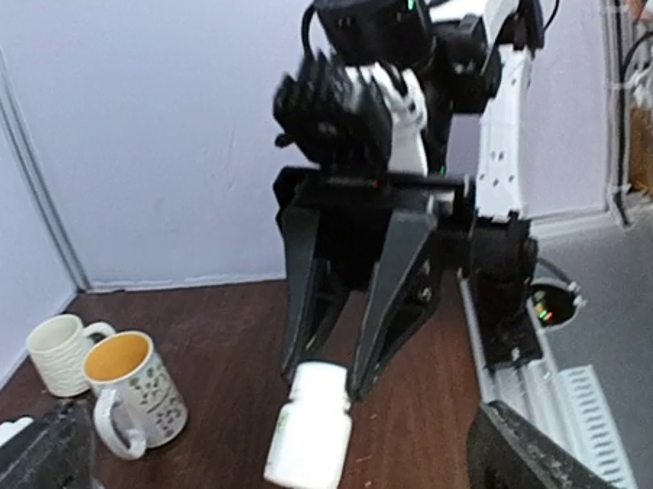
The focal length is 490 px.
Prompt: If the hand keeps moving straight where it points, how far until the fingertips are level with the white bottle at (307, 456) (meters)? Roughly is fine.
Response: Close to 0.04 m.

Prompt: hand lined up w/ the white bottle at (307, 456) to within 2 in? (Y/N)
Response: N

